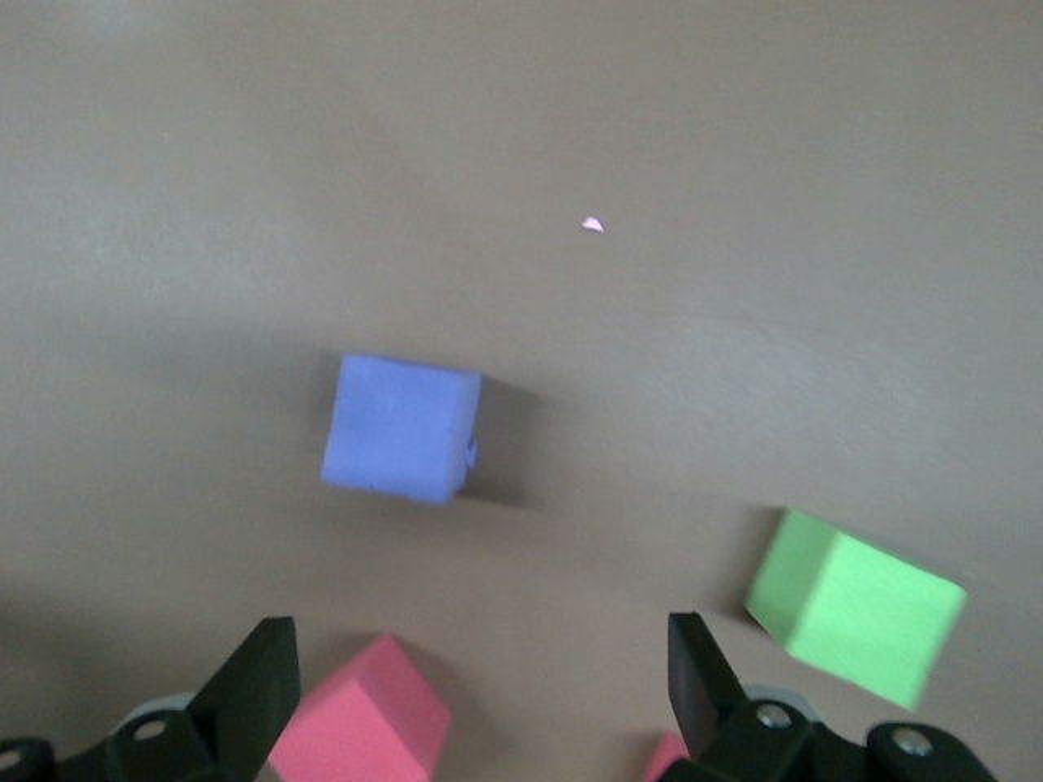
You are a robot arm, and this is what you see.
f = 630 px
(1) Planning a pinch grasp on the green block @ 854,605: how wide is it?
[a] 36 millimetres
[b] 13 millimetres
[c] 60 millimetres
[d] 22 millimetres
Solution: [c] 60 millimetres
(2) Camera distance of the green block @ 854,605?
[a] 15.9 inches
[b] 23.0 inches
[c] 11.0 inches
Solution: [c] 11.0 inches
